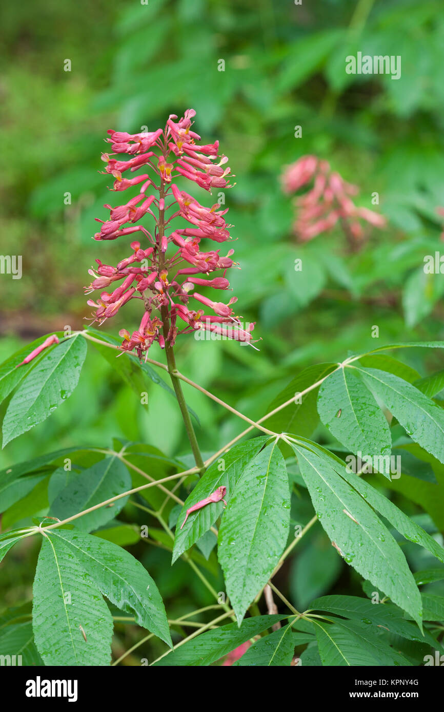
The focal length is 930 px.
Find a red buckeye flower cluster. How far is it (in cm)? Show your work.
Pixel: (166, 244)
Edge pixels: (169, 118), (171, 344)
Apparent size = sqrt((171 - 169)^2 + (344 - 118)^2) = 226 px
True size ≈ 15.9 cm
Depth = focal length * true size / apparent size = 930 * 15.9 / 226 = 65.4 cm
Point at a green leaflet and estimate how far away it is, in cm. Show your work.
Pixel: (254, 527)
Edge pixels: (239, 623), (274, 442)
Apparent size = sqrt((274 - 239)^2 + (623 - 442)^2) = 184 px
True size ≈ 11.0 cm
Depth = focal length * true size / apparent size = 930 * 11.0 / 184 = 55.6 cm
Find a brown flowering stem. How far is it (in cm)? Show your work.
Pixel: (172, 352)
Edge pixels: (161, 183), (202, 474)
Apparent size = sqrt((202 - 161)^2 + (474 - 183)^2) = 294 px
True size ≈ 20.3 cm
Depth = focal length * true size / apparent size = 930 * 20.3 / 294 = 64.2 cm
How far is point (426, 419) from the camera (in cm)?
61.3
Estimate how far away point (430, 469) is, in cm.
71.7
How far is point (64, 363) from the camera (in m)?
0.655
